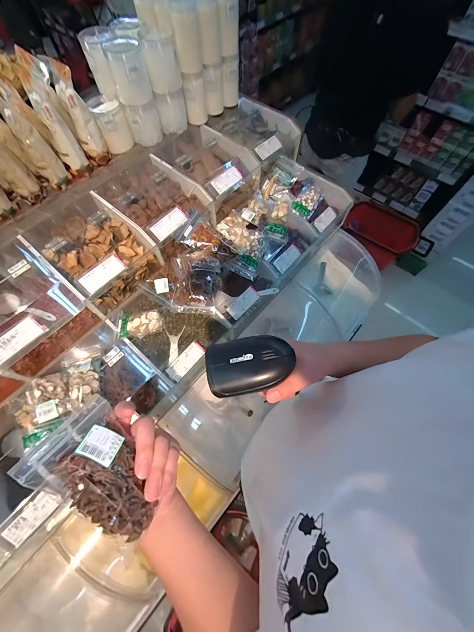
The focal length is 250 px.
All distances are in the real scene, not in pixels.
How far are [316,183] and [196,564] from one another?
0.952 meters

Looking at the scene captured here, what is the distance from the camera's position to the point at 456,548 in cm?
13.8

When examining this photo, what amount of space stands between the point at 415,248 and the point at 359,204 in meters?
0.467

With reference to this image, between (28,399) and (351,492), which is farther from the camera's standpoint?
(28,399)

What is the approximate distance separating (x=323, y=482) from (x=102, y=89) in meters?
0.951

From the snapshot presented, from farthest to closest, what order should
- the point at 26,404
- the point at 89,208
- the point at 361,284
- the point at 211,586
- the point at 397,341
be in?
the point at 361,284, the point at 89,208, the point at 26,404, the point at 397,341, the point at 211,586

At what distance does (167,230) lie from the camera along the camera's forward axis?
61.6 centimetres

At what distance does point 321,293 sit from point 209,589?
0.920 metres

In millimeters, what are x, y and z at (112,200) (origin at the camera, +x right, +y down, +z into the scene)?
(-320, -298, 655)

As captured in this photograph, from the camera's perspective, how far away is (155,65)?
24.25 inches

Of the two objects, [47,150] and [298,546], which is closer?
[298,546]

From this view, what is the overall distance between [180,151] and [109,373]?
0.650 m

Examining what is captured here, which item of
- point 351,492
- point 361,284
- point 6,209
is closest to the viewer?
point 351,492

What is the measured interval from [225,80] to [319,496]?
98.9 cm

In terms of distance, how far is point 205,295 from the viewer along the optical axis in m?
0.587

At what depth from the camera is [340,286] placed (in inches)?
41.01

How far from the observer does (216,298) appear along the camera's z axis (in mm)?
666

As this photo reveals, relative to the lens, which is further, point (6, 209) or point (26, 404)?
point (6, 209)

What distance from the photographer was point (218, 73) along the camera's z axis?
2.337 feet

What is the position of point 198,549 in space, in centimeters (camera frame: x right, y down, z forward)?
(-4.6, 27.9, 30.5)

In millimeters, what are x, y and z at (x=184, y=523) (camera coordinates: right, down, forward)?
(-64, 253, 311)

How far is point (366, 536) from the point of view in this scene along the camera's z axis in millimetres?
172

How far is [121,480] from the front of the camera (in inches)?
10.03
